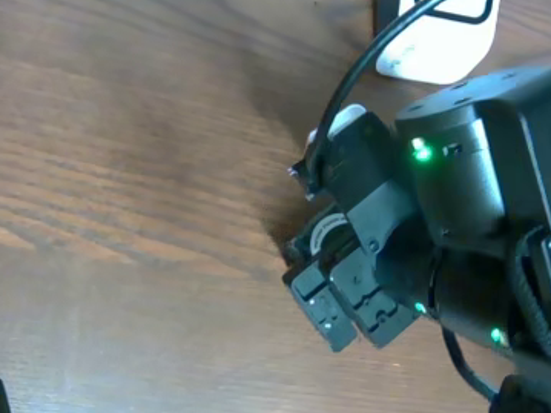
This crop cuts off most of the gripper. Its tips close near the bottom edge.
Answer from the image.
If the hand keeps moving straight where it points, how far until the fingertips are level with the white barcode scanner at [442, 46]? 37.0 cm.
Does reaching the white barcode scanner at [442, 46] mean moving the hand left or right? Right.
